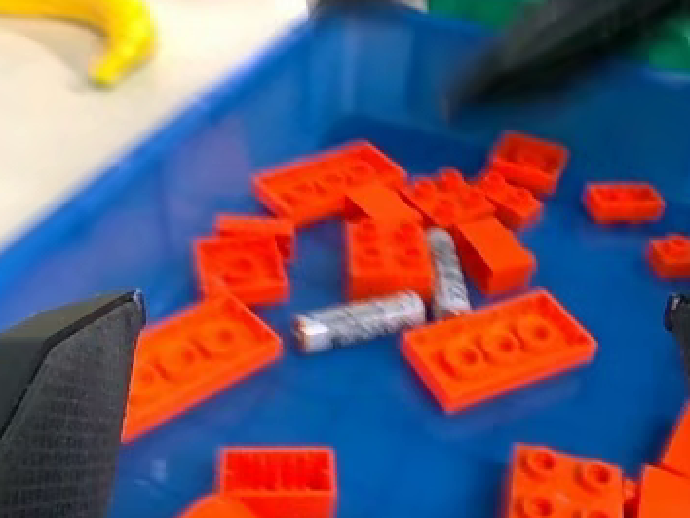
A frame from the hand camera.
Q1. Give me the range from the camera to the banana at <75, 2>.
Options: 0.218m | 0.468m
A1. 0.468m

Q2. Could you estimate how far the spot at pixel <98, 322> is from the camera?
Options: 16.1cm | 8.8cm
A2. 8.8cm

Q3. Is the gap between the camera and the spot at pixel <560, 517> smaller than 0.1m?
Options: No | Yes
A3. No

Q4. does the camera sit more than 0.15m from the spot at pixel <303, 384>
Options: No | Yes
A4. Yes

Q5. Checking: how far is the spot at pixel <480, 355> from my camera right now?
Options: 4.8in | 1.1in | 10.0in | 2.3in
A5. 10.0in

